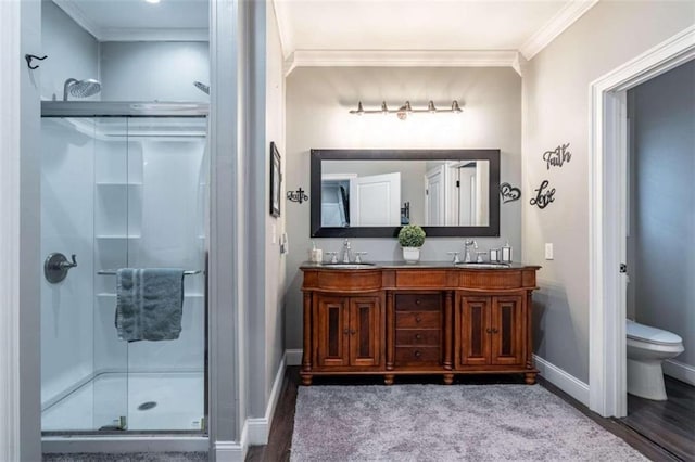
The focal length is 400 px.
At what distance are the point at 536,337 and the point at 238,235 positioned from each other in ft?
8.47

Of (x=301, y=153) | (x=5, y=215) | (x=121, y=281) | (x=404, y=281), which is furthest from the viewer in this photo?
(x=301, y=153)

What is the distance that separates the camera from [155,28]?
10.3ft

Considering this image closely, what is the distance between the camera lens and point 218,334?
1.86 metres

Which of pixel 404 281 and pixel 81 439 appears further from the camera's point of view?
pixel 404 281

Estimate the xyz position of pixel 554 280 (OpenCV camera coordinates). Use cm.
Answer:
(153, 36, 298)

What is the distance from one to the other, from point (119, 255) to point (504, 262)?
294 cm

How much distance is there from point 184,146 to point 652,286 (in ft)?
12.5

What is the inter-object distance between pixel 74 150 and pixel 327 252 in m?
1.98

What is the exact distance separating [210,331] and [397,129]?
2.38 meters

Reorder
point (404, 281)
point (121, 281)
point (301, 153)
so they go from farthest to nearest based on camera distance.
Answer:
point (301, 153) → point (404, 281) → point (121, 281)

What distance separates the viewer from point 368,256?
3490mm

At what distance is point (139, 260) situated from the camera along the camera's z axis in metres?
2.96

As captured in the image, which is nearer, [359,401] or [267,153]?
[267,153]

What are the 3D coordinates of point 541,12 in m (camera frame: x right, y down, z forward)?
(1.36, -1.53, 2.83)

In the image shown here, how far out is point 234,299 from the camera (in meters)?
1.87

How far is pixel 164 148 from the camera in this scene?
2902 mm

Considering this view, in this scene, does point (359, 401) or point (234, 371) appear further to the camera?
point (359, 401)

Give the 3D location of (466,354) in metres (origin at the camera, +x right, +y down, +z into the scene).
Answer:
(0.86, 0.89, 2.93)

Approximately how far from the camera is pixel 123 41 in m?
3.17

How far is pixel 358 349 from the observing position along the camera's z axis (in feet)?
9.61

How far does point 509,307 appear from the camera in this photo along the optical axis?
2.94m

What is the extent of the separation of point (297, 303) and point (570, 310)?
6.84 feet
